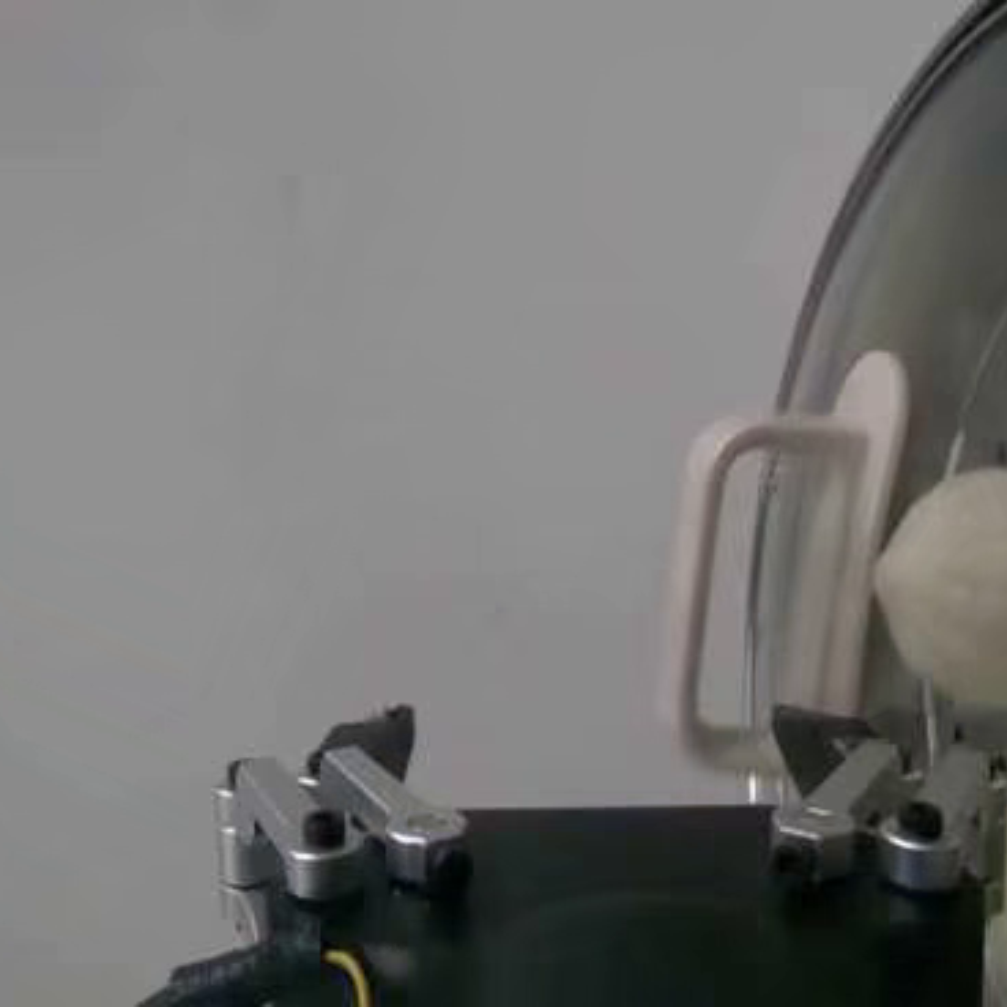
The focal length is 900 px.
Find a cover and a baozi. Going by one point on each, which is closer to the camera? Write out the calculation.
Cover: at (868, 250), depth ≈ 30.7 cm
Baozi: at (986, 581), depth ≈ 27.4 cm
Compare the depths: 27.4 < 30.7
Answer: baozi
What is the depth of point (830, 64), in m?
0.513
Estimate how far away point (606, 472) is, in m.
0.528
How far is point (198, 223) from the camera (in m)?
0.508
